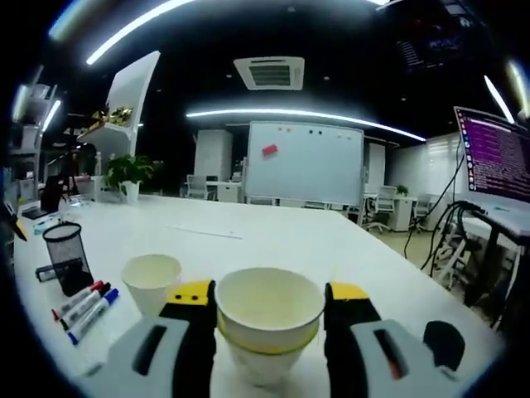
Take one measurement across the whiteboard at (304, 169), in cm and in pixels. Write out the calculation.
Real size ≈ 57.8 cm
Edges: (302, 200), (309, 124)
Size in the image = √((309 - 302)² + (200 - 124)²) = 76 px
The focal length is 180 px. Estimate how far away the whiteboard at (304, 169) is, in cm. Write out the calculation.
Depth = focal length × real size / size in the image = 180 × 57.8 / 76 = 136.9 cm
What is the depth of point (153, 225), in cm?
51.6
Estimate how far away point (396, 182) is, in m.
4.713
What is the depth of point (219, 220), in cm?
66.7
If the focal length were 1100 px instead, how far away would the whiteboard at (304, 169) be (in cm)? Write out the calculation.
Depth = focal length × real size / size in the image = 1100 × 57.8 / 76 = 836.6 cm
